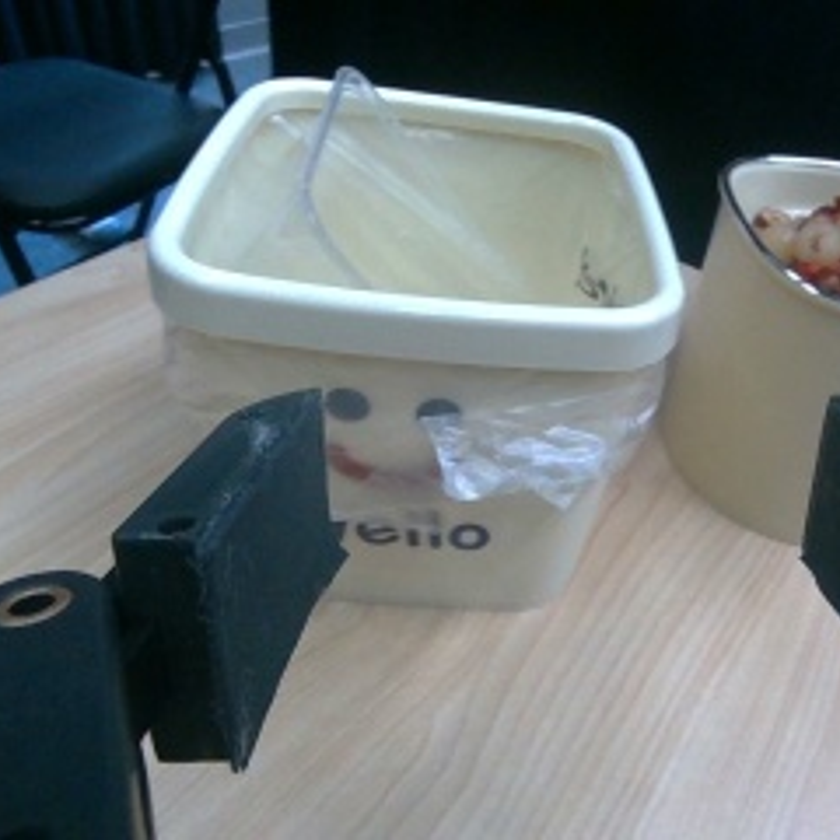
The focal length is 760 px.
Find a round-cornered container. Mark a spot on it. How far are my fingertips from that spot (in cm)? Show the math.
Where the fingertips would meet: pixel (569, 464), depth ≈ 11.2 cm
Round-cornered container: pixel (491, 393), depth ≈ 22.1 cm
Forward = object depth − fingertip depth = 22.1 − 11.2 = 10.9 cm
Right of the fingertips ≈ -1.2 cm
Down from the fingertips ≈ -1.4 cm
Straight-line distance = √(forward² + right² + down²) = √(10.9² + (-1.2)² + (-1.4)²) = 11.1 cm
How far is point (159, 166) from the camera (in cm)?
94.8
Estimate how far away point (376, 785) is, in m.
0.250
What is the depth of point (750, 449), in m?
0.332
